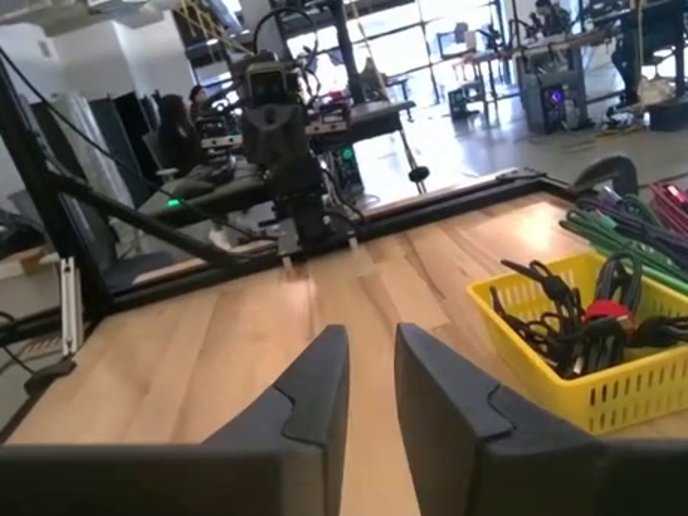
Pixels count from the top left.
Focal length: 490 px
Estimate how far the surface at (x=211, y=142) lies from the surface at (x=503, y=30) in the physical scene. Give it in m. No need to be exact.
Approximately 4.48 m.
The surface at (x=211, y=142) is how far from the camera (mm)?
Approximately 572 mm.
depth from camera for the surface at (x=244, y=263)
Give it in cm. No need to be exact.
Approximately 76 cm.
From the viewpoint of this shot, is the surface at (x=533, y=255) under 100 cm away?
Yes.
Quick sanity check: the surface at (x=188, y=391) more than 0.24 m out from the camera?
Yes.
